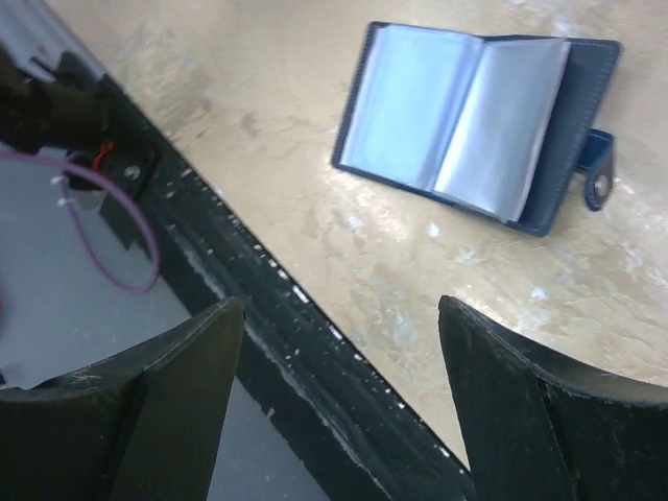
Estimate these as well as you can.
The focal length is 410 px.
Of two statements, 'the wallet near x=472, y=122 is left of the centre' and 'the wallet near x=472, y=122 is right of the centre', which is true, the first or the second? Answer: the second
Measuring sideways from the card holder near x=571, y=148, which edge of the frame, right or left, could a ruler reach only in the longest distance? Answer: left
